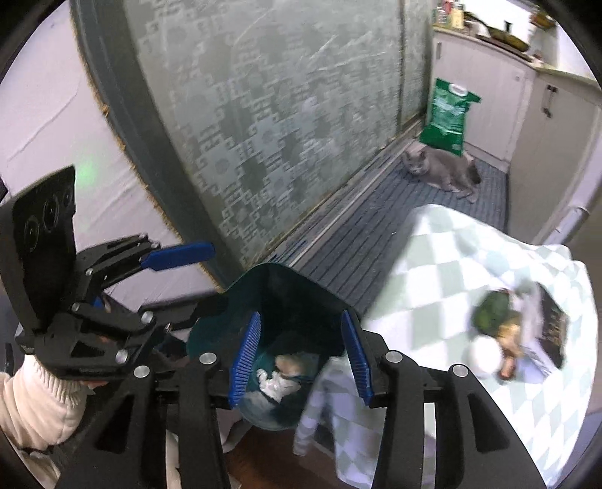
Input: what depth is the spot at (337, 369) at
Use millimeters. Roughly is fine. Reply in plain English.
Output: Looks like 133 millimetres.
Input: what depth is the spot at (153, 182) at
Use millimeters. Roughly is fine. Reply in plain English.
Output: Looks like 246 millimetres.
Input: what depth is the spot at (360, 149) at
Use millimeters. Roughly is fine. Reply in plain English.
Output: Looks like 694 millimetres.
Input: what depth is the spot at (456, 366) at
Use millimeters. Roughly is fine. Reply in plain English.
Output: Looks like 65 millimetres.
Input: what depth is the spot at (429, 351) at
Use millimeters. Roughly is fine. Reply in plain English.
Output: Looks like 127 millimetres.
